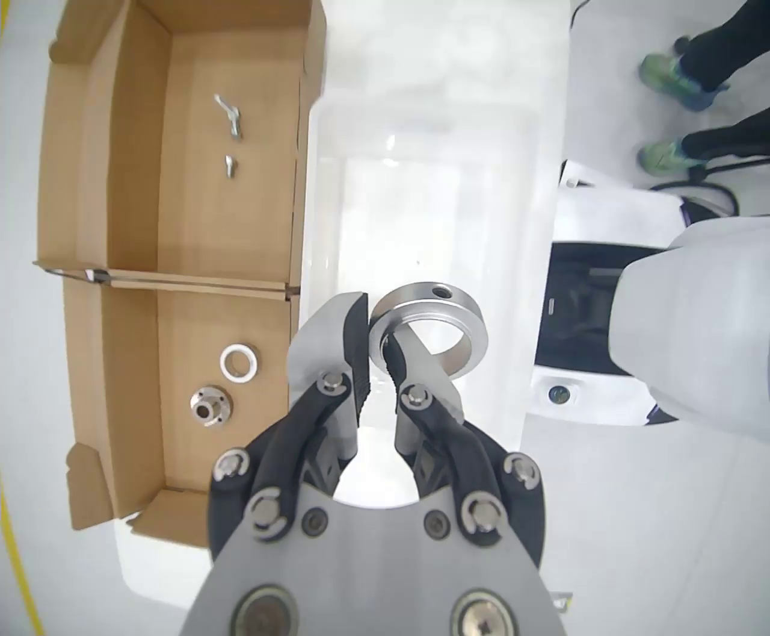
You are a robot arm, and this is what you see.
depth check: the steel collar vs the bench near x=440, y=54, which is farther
When the steel collar and the bench are compared by camera distance, the farther is the bench.
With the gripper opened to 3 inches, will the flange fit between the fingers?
Yes.
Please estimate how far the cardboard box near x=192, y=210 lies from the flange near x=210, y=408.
The real-world distance between the cardboard box and the flange is approximately 10.0 inches.
